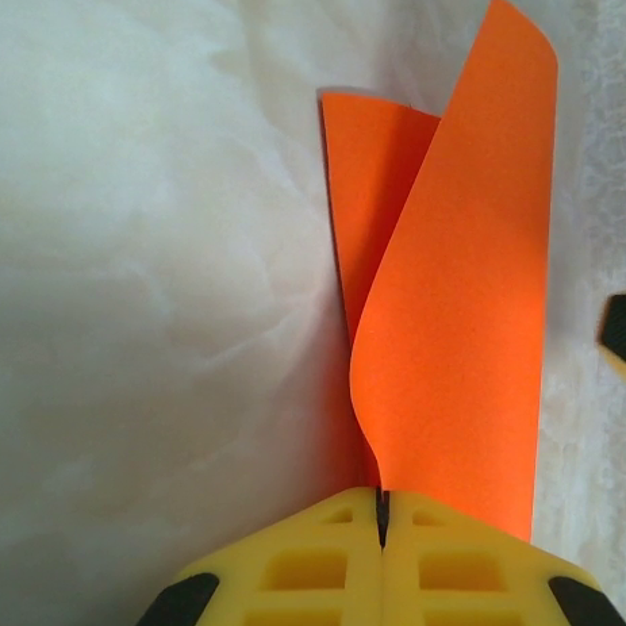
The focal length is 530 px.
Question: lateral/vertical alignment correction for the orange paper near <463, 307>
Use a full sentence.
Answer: Aiming the tool tip at the orange paper without moving forward requires 0.017m to the right and 0.024m up.

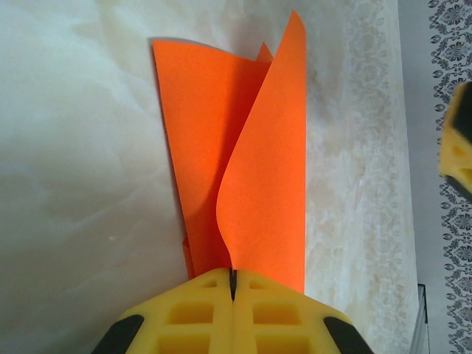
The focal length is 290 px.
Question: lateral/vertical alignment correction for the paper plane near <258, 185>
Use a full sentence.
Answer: Aiming the tool tip at the paper plane near <258, 185> without moving forward requires 0.009m to the right and 0.025m up.

